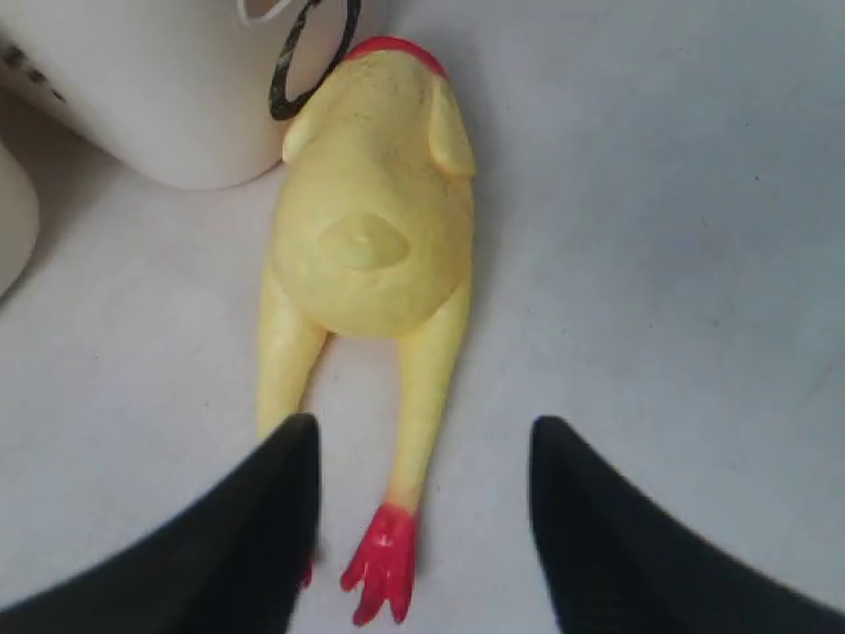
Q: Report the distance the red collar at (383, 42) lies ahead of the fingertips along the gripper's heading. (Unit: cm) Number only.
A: 19.0
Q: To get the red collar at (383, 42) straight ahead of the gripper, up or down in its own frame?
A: up
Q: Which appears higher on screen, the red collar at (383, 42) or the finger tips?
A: the red collar at (383, 42)
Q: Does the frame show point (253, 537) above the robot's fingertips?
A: no
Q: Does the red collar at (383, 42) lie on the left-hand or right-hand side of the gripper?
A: left
